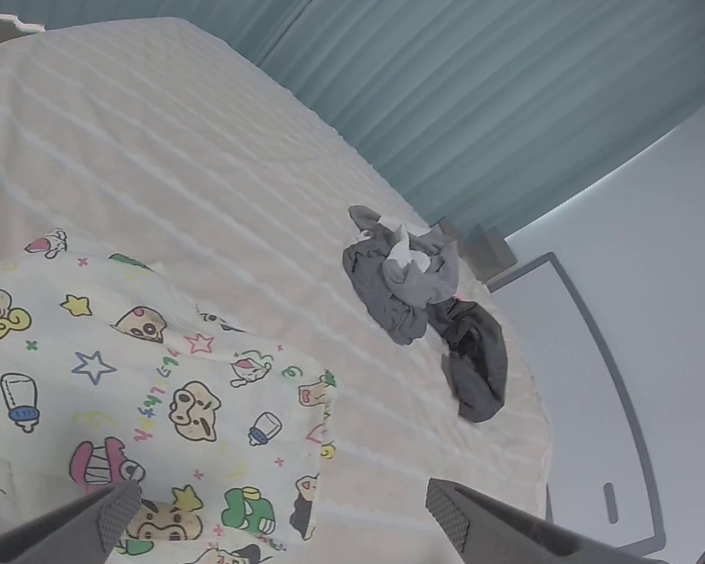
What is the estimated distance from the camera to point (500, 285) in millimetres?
1790

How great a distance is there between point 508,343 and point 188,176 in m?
1.20

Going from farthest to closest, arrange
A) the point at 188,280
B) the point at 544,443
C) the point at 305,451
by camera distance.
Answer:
the point at 544,443 > the point at 188,280 > the point at 305,451

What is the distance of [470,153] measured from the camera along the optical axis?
160.1 centimetres

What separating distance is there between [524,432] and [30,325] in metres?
1.20

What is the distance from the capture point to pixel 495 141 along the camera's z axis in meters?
1.55

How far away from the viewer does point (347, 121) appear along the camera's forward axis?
57.02 inches

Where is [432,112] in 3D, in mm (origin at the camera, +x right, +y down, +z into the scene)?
(411, -821, 1444)

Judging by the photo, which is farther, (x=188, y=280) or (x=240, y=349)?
(x=188, y=280)

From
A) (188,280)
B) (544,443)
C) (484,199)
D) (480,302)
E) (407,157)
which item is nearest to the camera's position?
(188,280)

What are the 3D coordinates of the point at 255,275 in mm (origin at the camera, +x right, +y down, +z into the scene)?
(-124, -10, 382)

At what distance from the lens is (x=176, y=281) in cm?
28.3

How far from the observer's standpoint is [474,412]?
64.6 centimetres

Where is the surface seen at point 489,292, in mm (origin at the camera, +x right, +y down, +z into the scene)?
(821, 44, 1821)

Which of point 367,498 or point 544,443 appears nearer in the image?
point 367,498

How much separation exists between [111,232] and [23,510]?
0.26 m

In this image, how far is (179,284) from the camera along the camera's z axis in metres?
0.28

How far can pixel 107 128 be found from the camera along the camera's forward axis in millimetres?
319

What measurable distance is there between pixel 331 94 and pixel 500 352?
128.6cm

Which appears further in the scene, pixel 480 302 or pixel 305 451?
pixel 480 302

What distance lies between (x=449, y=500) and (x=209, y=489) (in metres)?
0.17

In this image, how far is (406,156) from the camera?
5.250 ft
